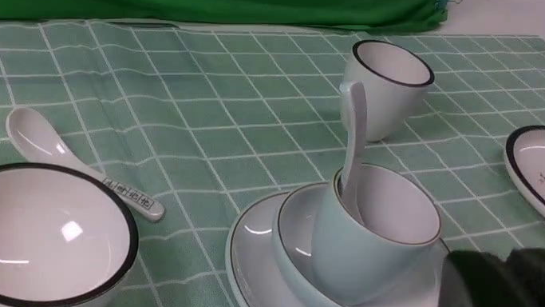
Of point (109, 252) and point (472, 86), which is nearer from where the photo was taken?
point (109, 252)

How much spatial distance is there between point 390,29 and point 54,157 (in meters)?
0.521

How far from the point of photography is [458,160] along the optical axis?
716 mm

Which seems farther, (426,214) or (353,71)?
(353,71)

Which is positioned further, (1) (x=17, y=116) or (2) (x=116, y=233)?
(1) (x=17, y=116)

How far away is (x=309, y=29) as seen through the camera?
84.8cm

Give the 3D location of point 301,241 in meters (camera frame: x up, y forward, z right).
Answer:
(-0.062, 0.515, 0.020)

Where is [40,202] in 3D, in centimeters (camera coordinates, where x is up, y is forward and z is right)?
(-3.1, 44.5, -14.5)

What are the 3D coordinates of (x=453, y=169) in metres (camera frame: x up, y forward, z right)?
(-0.014, 0.700, 0.171)

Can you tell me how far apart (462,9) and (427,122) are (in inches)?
14.10

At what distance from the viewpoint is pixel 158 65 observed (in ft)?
2.228

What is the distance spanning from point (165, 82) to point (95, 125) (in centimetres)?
10.2

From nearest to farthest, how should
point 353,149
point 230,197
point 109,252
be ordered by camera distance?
point 109,252, point 353,149, point 230,197

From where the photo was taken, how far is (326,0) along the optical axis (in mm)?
850

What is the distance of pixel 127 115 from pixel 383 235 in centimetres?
24.3

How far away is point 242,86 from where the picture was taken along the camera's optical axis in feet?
2.294

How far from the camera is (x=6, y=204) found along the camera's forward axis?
0.434m

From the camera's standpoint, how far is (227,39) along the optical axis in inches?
30.08

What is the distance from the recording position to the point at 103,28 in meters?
0.694

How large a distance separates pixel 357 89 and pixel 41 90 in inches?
10.95

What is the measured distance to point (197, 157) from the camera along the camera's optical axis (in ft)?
1.930

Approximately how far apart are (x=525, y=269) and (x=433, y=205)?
0.382 m

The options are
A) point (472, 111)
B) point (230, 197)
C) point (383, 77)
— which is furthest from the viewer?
point (472, 111)
